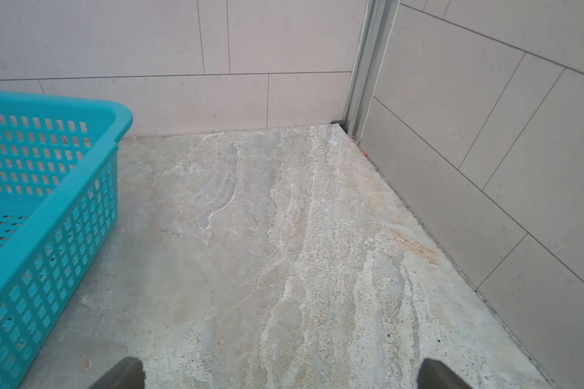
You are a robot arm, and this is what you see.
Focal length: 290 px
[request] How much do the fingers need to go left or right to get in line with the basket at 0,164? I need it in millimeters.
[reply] Left by 293 mm.
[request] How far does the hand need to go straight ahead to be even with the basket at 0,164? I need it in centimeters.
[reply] About 21.9 cm.
